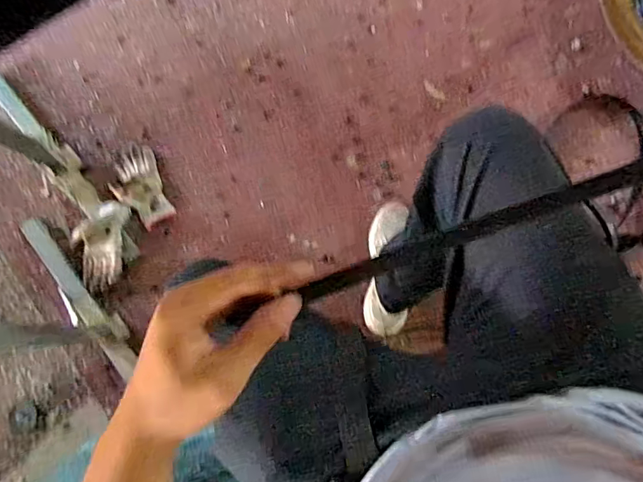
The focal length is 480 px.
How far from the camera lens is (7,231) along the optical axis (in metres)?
1.124

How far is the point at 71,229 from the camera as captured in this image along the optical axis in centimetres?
109.4

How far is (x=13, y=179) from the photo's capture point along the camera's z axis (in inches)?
44.21

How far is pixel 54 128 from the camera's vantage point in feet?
3.815

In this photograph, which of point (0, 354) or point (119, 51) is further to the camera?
point (119, 51)

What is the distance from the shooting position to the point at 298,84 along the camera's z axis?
116.6cm

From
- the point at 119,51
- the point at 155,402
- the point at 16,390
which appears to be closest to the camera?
the point at 155,402

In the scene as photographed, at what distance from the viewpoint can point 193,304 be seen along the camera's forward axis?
0.296m

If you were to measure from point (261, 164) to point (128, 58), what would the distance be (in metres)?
0.441

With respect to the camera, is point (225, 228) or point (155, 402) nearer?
point (155, 402)

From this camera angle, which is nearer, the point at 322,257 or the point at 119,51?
the point at 322,257

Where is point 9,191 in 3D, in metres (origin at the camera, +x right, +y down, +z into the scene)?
(-0.735, -0.117, 1.127)

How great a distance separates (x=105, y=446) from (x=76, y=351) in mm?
854

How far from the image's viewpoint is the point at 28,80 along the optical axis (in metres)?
1.195

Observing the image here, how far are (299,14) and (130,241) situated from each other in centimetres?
70.6

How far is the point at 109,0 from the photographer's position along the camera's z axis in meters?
1.215

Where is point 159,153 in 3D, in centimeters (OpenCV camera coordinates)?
(-38.6, -20.9, 113.3)

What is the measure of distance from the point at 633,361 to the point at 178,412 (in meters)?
0.426

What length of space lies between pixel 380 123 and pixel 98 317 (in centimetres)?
78.4

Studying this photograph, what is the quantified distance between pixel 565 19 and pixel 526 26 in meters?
0.098

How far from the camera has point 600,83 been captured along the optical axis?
3.801 feet

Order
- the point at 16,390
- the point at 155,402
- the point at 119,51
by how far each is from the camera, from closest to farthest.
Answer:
the point at 155,402, the point at 16,390, the point at 119,51

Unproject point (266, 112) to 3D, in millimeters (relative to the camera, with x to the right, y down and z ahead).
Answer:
(-133, -309, 1147)
